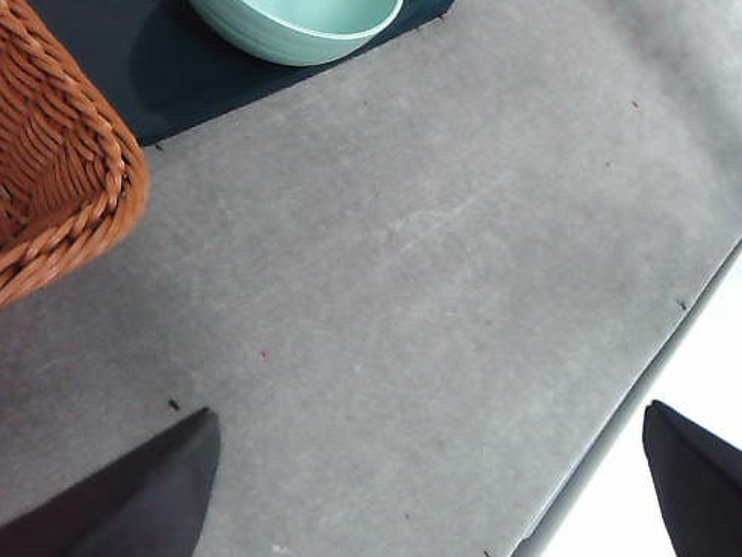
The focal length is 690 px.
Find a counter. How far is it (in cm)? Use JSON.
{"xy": [467, 271], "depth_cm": 38.1}
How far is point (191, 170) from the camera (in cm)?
32.9
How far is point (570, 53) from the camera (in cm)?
50.6
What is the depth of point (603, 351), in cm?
40.5
